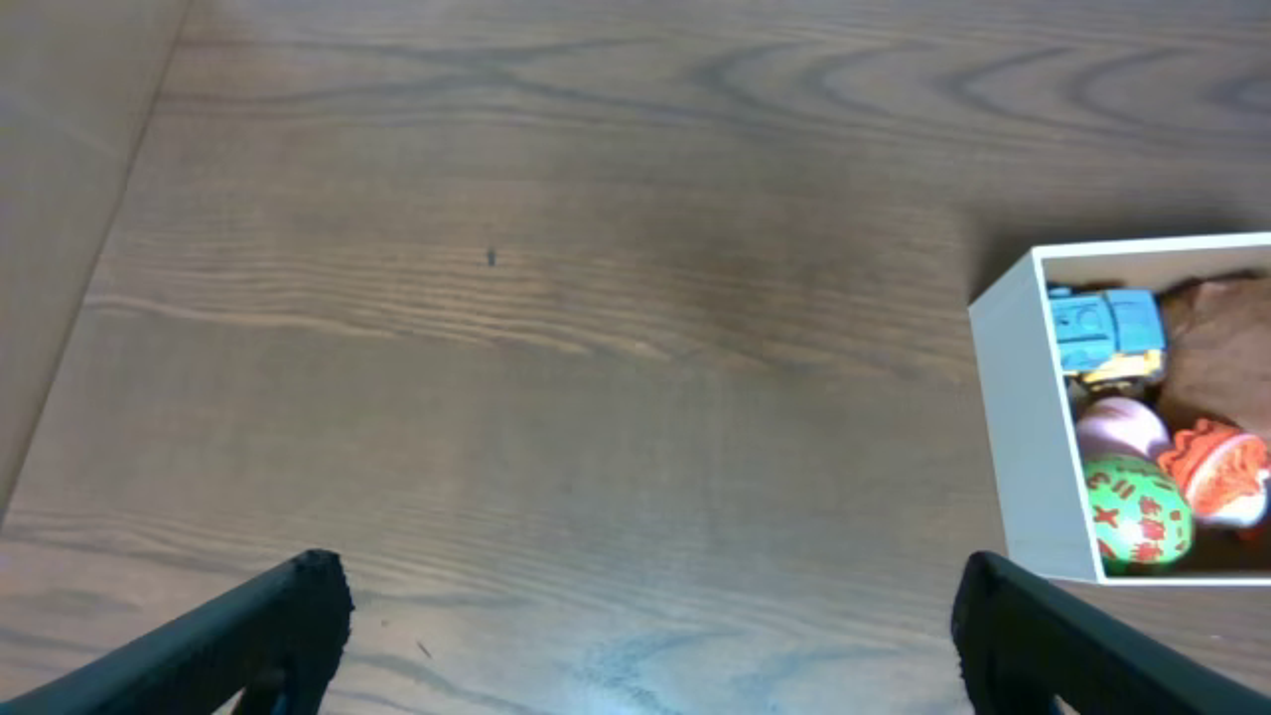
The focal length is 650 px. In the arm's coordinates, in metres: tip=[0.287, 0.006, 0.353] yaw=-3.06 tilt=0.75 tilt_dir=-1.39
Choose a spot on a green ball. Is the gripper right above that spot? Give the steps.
Green ball: pixel (1140, 513)
Going straight down, the gripper lands at: (684, 559)
Gap right in the picture ≈ 0.239 m
Gap up in the picture ≈ 0.026 m
Picture right, in the arm's axes = (cos(yaw), sin(yaw)) = (cos(-3.06), sin(-3.06)) = (-0.997, -0.082)
Picture up, in the arm's axes = (-sin(yaw), cos(yaw)) = (0.082, -0.997)
Move = gap right × picture right + gap up × picture up = 0.239 × (-0.997, -0.082) + 0.026 × (0.082, -0.997) = (-0.236, -0.046) m
New position = tip + move = (0.287, 0.006) + (-0.236, -0.046) = (0.051, -0.040) m
Length of the move = √((-0.236)² + (-0.046)²) = 0.240 m
Lined up (within 0.02 m)? 0.240 ≥ 0.02, so no
